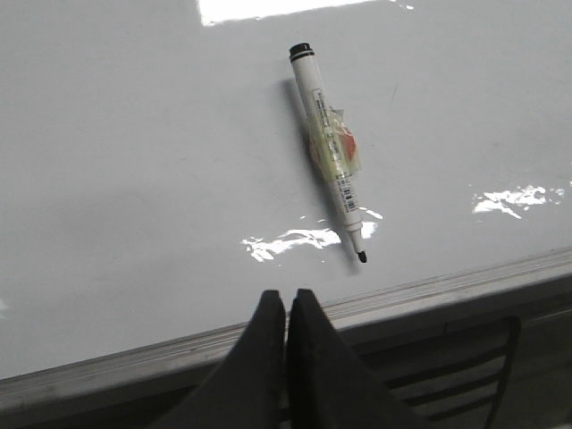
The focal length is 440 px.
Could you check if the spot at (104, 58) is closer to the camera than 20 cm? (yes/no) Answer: no
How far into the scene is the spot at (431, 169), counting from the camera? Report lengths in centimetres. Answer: 30.0 cm
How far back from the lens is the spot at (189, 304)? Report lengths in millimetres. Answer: 272 mm
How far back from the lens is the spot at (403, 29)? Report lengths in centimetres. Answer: 30.2 cm
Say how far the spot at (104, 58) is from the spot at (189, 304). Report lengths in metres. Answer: 0.160 m
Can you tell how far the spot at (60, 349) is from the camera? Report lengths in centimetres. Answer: 26.1 cm
